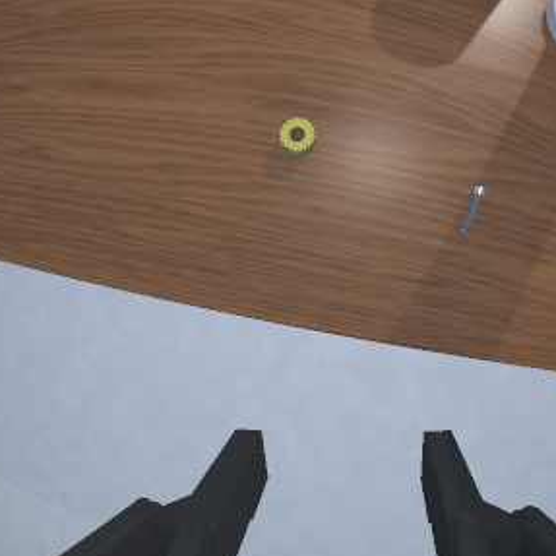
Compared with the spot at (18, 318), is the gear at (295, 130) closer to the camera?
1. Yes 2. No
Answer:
1
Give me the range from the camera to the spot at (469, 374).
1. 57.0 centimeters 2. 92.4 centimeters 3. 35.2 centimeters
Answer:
2
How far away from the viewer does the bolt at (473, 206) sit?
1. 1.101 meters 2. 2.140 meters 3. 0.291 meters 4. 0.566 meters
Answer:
3
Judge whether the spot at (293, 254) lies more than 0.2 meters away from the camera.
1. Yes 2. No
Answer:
1
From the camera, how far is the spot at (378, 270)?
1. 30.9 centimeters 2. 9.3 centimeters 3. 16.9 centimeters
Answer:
1
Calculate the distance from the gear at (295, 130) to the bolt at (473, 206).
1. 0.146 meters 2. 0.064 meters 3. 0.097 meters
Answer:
1
